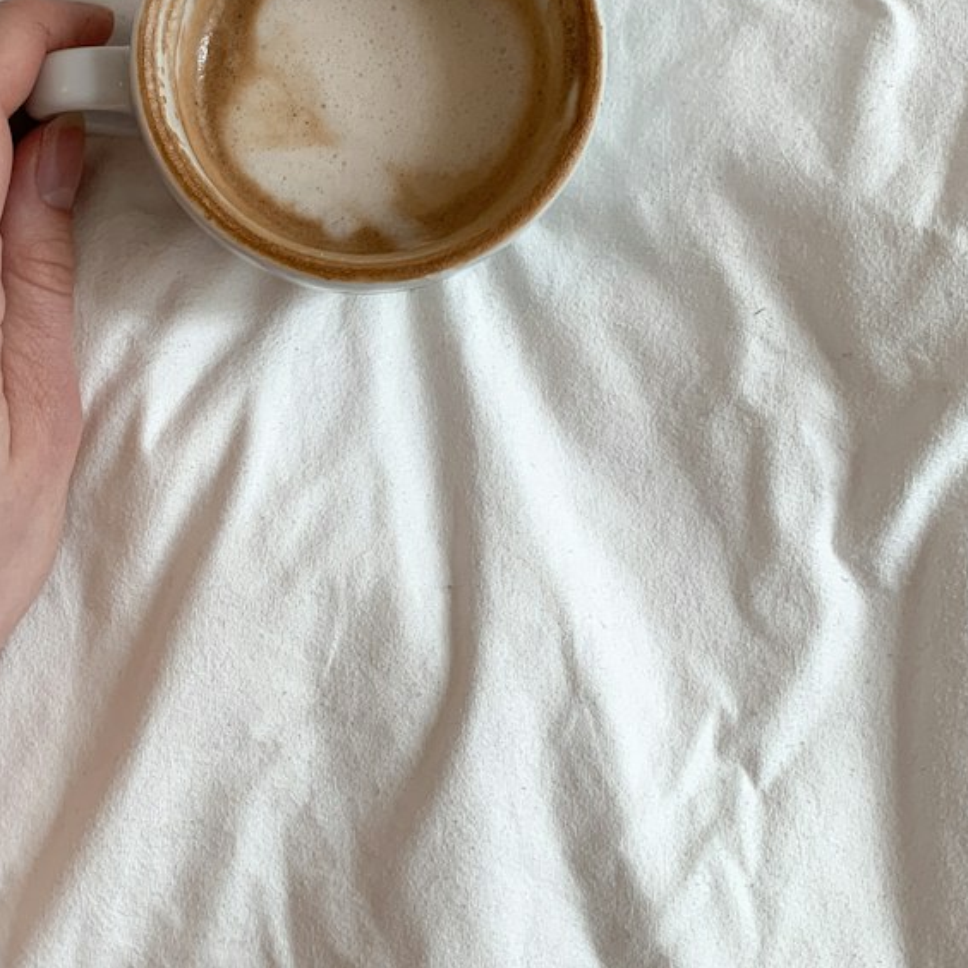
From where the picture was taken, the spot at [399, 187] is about 48.8 cm away.
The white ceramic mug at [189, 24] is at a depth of 48.4 cm.
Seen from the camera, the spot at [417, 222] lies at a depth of 48.7 cm.
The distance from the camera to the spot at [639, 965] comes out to 45.8 cm.
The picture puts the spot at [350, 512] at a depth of 47.8 cm.
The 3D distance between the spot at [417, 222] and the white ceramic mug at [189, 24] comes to 6.1 cm.
